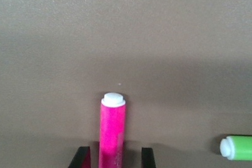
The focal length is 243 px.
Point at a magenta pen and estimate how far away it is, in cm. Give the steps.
Location: (112, 129)
Edges: (99, 157), (122, 158)
Size in pixels = √((122 − 99)² + (158 − 157)²) = 23 px
Actual size ≈ 1.5 cm
Distance = focal length × actual size / size in pixels = 243 × 1.5 / 23 = 15.8 cm
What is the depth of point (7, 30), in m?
0.154
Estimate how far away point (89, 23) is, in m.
0.151
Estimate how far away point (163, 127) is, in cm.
16.3
